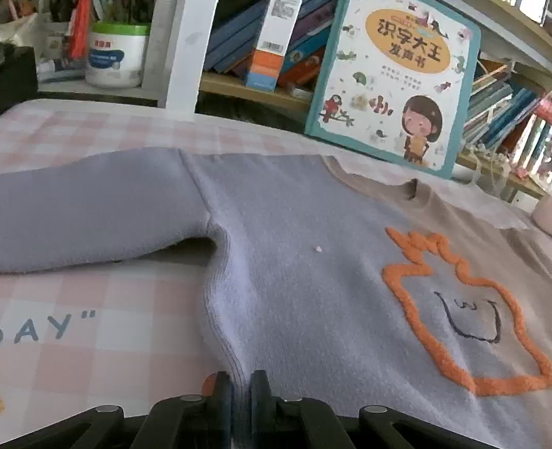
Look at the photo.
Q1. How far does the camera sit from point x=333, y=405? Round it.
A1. 0.15 m

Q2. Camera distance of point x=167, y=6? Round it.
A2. 0.47 m

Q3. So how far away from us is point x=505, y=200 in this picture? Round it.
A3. 0.67 m

